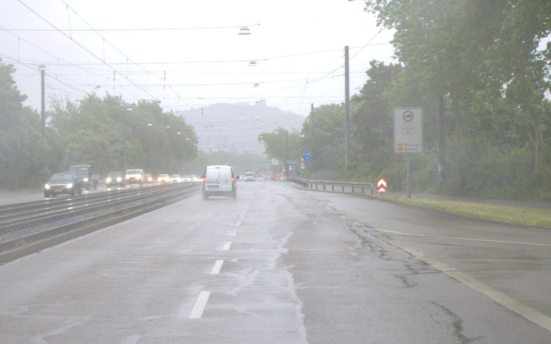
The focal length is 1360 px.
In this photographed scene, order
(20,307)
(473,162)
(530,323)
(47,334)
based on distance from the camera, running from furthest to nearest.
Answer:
(473,162) > (20,307) > (530,323) > (47,334)

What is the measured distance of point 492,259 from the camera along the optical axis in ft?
74.3

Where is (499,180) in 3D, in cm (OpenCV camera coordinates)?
(1199, 43, 7268)

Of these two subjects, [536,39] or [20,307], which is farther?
[536,39]

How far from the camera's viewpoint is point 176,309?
14.5 m

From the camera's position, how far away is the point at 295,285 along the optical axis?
17588 mm

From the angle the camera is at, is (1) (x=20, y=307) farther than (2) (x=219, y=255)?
No

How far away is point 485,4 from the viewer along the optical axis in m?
53.7

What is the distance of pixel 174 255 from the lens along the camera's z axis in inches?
921

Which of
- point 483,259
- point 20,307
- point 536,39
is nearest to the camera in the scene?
point 20,307

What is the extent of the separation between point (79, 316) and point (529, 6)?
127ft

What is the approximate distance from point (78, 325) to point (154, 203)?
1377 inches

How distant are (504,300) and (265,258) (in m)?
7.32

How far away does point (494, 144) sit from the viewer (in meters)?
77.1

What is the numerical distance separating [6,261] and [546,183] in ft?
157

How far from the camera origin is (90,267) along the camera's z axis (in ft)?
65.8

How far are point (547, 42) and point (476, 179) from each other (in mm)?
25314

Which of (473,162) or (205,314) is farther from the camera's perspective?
(473,162)

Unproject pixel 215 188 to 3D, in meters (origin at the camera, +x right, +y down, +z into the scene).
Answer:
(-3.09, 0.84, 70.05)

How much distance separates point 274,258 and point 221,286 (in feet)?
17.1

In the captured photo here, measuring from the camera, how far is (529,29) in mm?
52391

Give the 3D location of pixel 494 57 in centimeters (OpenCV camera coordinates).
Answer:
(876, -458, 5437)

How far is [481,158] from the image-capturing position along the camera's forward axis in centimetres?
7666
